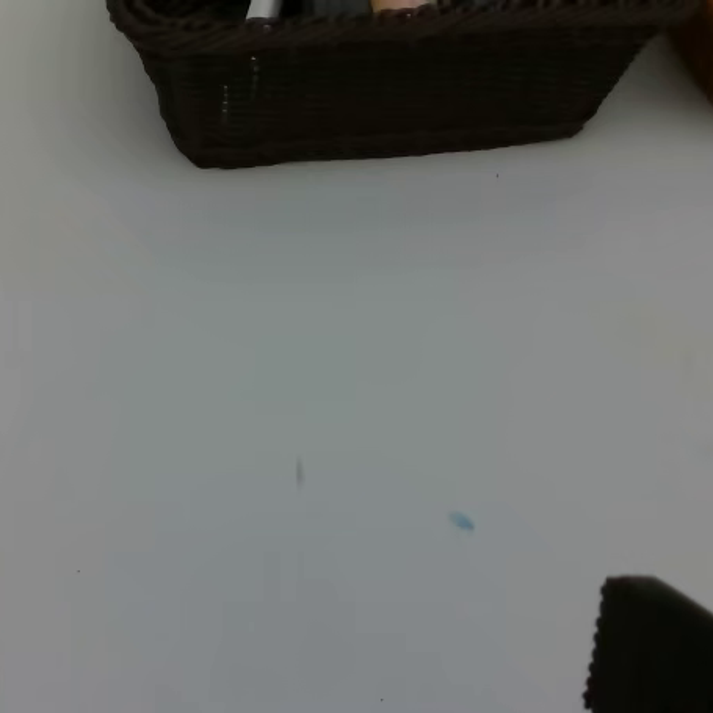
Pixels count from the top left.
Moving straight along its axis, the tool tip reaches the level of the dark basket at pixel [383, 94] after 41 centimetres.
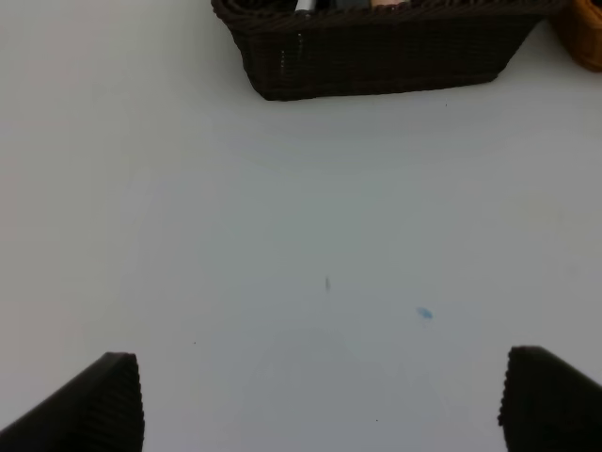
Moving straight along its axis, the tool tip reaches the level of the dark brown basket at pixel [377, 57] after 41 centimetres.
